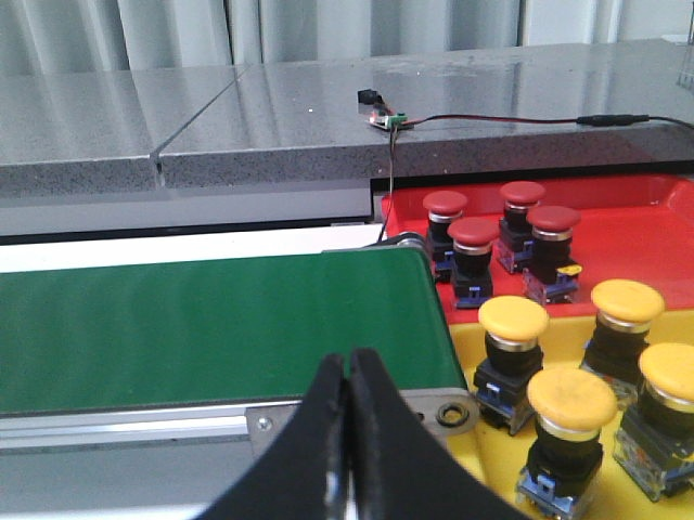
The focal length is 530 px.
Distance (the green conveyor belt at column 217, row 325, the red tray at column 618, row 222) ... 432 mm
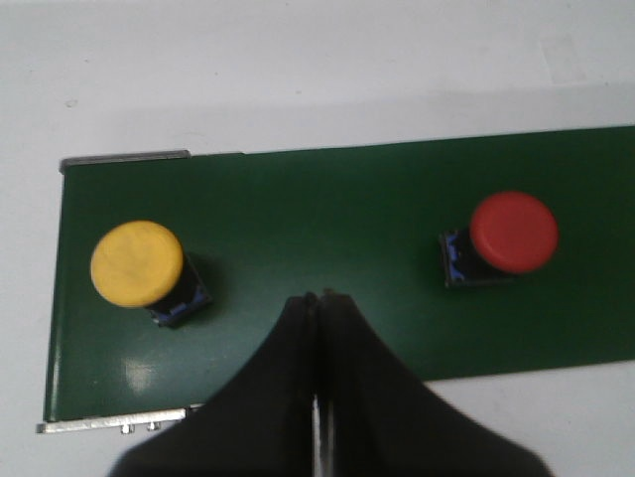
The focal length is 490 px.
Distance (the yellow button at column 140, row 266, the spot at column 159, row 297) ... 16 mm
